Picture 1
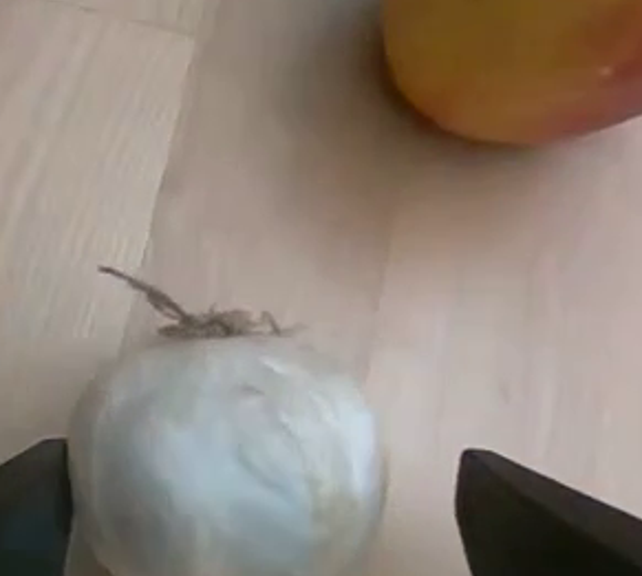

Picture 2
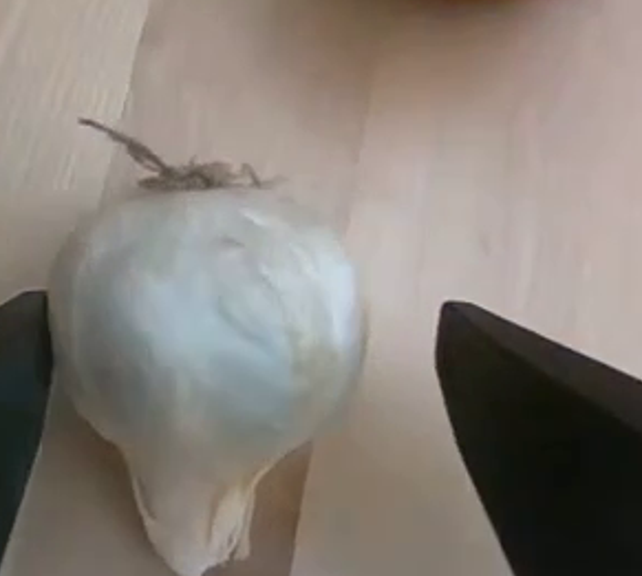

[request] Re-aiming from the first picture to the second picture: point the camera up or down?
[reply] down
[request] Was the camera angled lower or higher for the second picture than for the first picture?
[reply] lower
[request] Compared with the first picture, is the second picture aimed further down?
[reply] yes
